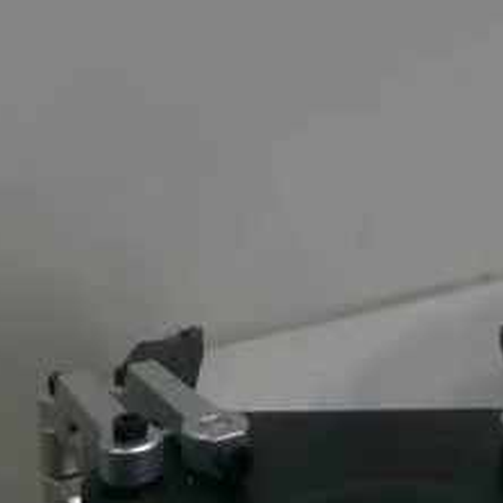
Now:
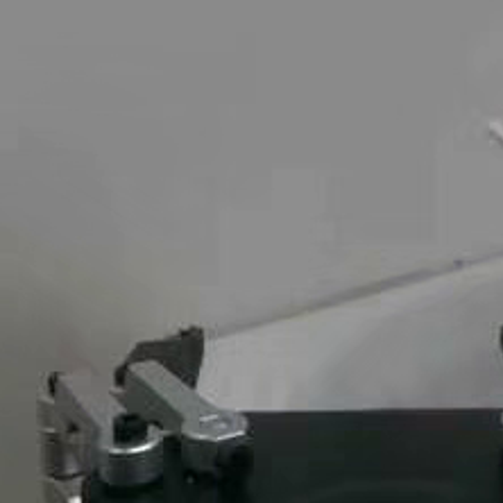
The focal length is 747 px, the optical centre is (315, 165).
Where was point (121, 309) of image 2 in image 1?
[142, 308]
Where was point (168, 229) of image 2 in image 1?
[194, 229]
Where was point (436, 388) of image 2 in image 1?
[464, 403]
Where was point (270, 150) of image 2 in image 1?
[301, 153]
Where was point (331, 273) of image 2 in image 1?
[357, 281]
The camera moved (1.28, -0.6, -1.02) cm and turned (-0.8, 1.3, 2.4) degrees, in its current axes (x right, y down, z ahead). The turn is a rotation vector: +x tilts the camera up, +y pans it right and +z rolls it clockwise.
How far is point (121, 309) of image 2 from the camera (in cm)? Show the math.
In image 1: (142, 308)
Lens distortion: small
With the camera's turn undone = (142, 308) rotated by (0.8, -1.3, -2.4) degrees = (130, 305)
Parallax in x = 130 - 121 = 9 px, too small to triangulate
Estimated depth: about 75.3 cm
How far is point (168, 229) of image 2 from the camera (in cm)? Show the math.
In image 1: (194, 229)
Lens distortion: small
With the camera's turn undone = (194, 229) rotated by (0.8, -1.3, -2.4) degrees = (179, 224)
Parallax in x = 179 - 168 = 11 px
Pixels from centre = 179 - 315 = -136 px
Depth = (focal length * move right - pixels from centre * move ahead) / parallax = (747 * 1.28 - (-136) * (-1.02)) / 11 = (956.16 - 138.72) / 11 = 817.44 / 11 = 74.3 cm
